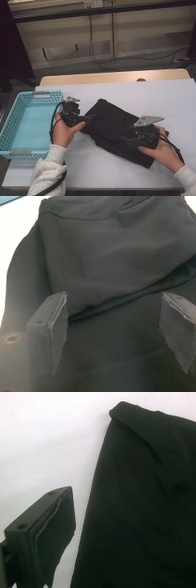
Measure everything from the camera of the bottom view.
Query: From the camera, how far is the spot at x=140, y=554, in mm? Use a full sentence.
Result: The picture puts the spot at x=140, y=554 at a depth of 149 millimeters.
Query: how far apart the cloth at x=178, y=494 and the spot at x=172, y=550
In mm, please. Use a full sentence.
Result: As the crow flies, the cloth at x=178, y=494 to the spot at x=172, y=550 is 49 millimeters.
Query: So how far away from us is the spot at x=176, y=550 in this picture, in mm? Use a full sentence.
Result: From the lens, the spot at x=176, y=550 is about 151 millimeters away.
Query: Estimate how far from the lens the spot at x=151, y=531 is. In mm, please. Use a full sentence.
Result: From the viewpoint of this photo, the spot at x=151, y=531 is 158 millimeters away.
